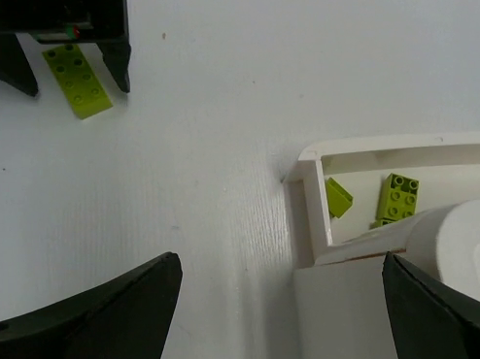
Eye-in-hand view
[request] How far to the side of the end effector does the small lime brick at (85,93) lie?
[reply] Estimate: 7.5 inches left.
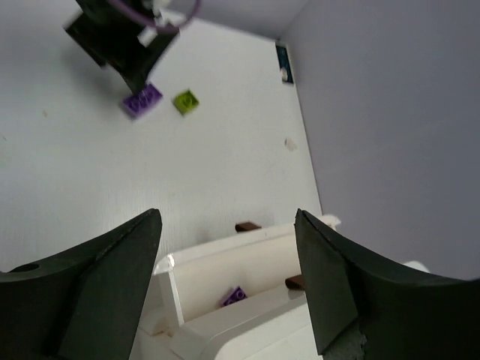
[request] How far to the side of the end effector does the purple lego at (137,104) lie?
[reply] Estimate: 6.3 inches left.
